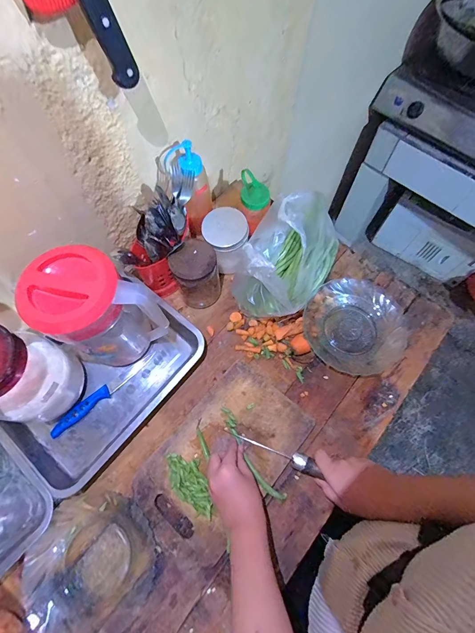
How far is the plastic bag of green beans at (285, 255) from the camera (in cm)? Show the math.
Edge pixels: (322, 197), (241, 311)
Physical span ≈ 27.0 cm
Span in pixels = √((322 - 241)² + (311 - 197)²) = 140 px
Focal length ≈ 310 px
Distance from the camera = focal length · physical span / span in pixels = 310 · 27.0 / 140 = 59.8 cm
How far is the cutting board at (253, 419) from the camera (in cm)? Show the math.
Edge pixels: (279, 390), (165, 550)
Physical span ≈ 32.9 cm
Span in pixels = √((279 - 165)² + (550 - 390)²) = 196 px
Distance from the camera = focal length · physical span / span in pixels = 310 · 32.9 / 196 = 52.0 cm
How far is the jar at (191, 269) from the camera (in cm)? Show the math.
Edge pixels: (183, 241), (211, 305)
Physical span ≈ 13.3 cm
Span in pixels = √((211 - 183)² + (305 - 241)²) = 70 px
Distance from the camera = focal length · physical span / span in pixels = 310 · 13.3 / 70 = 58.9 cm
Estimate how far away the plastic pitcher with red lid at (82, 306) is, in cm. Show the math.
Edge pixels: (31, 262), (145, 353)
Physical span ≈ 23.4 cm
Span in pixels = √((145 - 31)² + (353 - 262)²) = 146 px
Distance from the camera = focal length · physical span / span in pixels = 310 · 23.4 / 146 = 49.7 cm
